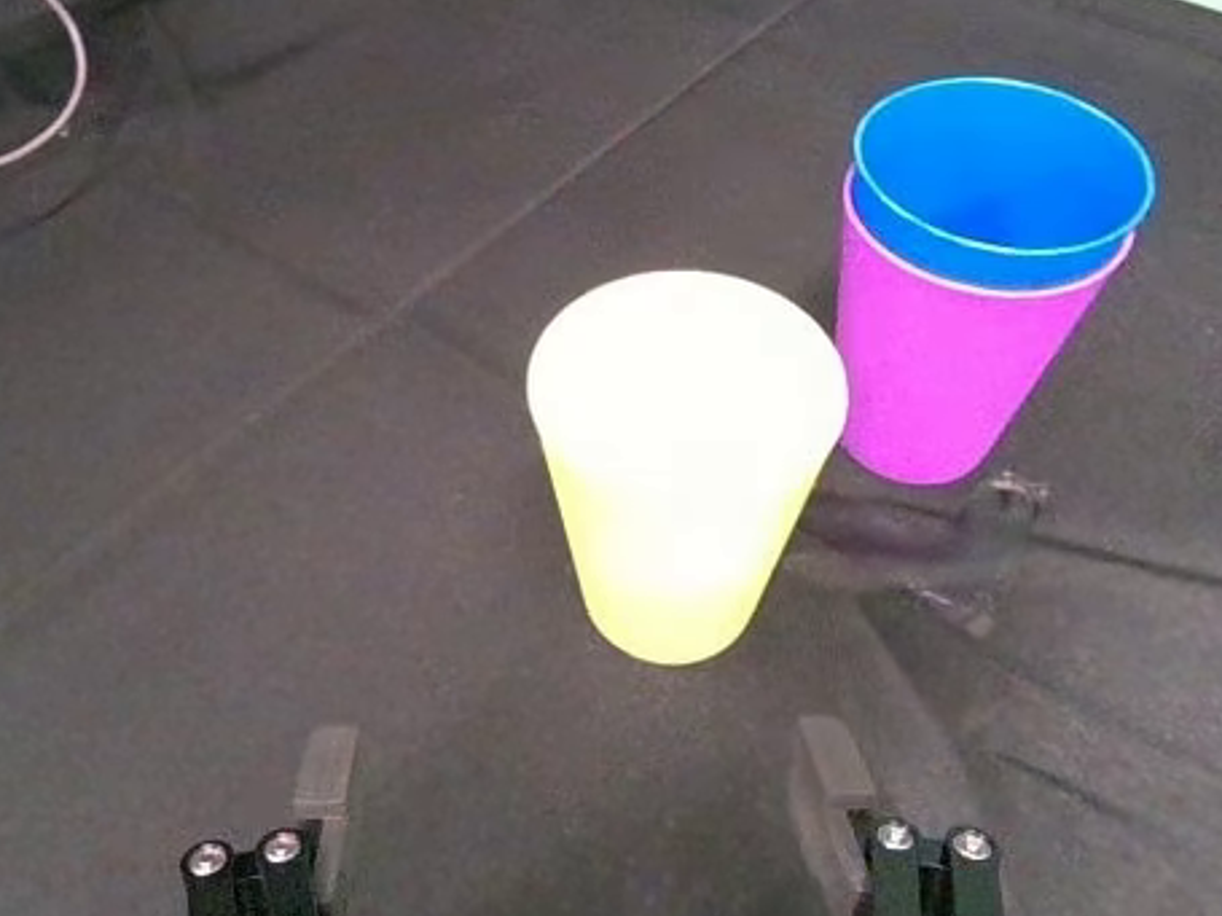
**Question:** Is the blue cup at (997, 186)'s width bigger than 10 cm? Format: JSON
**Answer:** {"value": false}

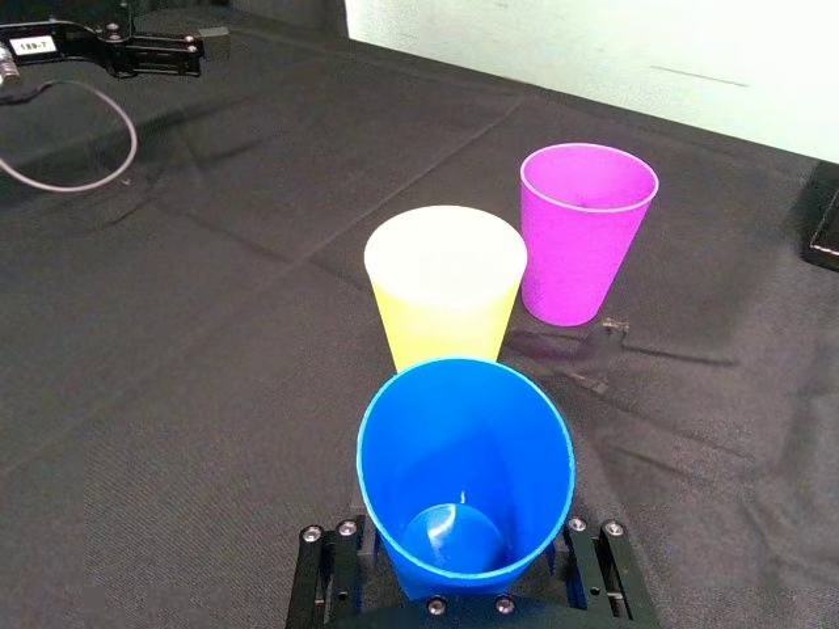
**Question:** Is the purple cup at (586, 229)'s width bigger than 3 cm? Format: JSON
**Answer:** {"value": true}

